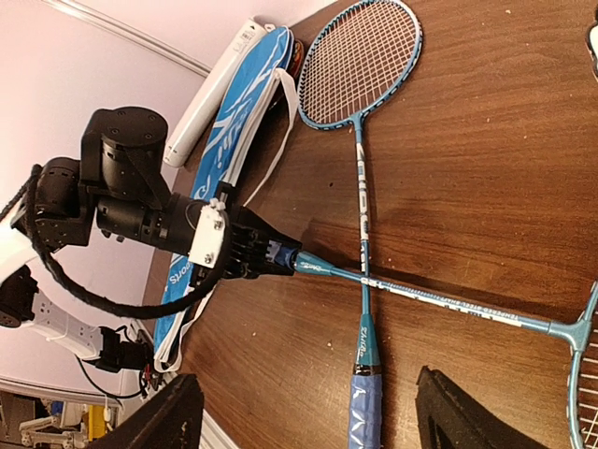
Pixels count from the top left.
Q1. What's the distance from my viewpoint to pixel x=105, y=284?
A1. about 72.8 centimeters

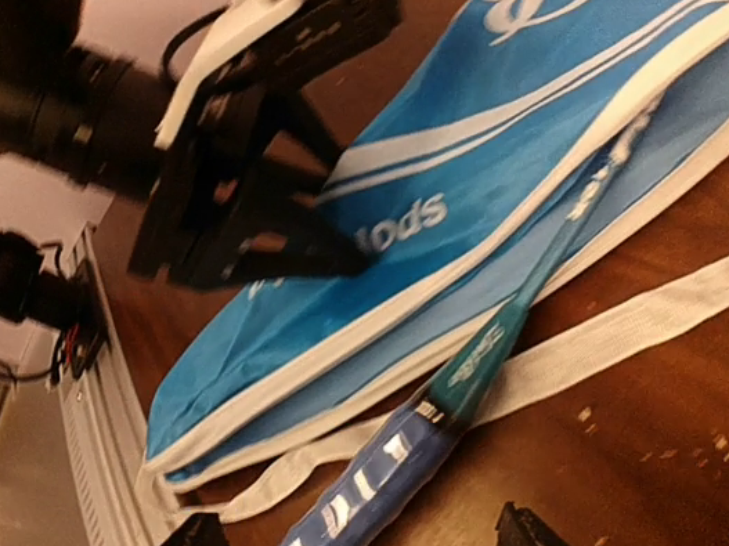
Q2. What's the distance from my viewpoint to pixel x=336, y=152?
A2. about 22.4 centimeters

